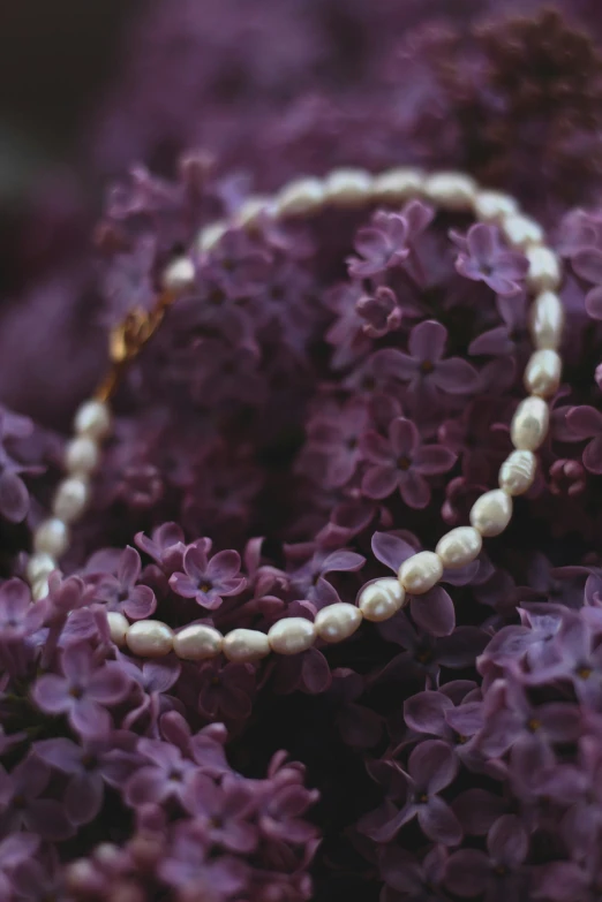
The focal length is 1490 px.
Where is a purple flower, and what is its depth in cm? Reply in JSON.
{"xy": [418, 796], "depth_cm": 16.3}
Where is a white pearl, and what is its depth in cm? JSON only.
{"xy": [529, 424], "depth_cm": 17.7}
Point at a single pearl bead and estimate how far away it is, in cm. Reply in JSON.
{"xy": [547, 320], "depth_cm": 18.2}
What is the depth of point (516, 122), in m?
0.21
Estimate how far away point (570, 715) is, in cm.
15.2
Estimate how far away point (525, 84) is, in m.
0.21
